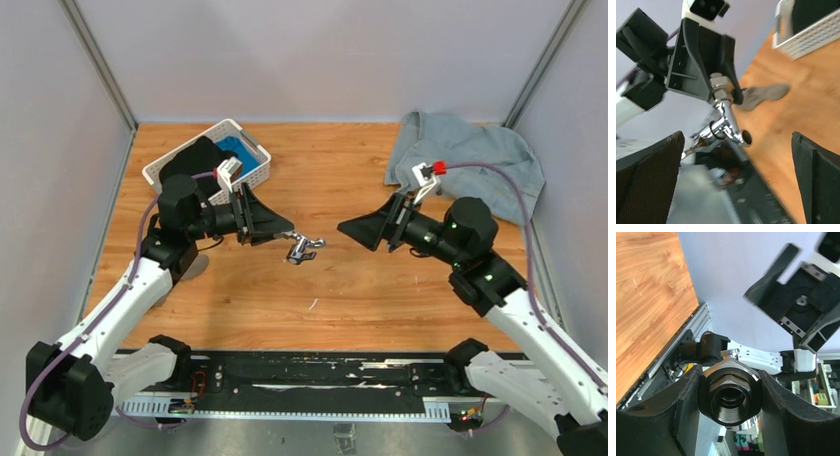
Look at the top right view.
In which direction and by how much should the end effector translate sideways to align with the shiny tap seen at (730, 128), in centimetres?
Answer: 1.1 centimetres to the left
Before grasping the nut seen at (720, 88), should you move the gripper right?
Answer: no
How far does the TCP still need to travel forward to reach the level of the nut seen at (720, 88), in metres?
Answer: ~0.092 metres
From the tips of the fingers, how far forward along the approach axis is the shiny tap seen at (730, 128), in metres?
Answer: ~0.046 metres
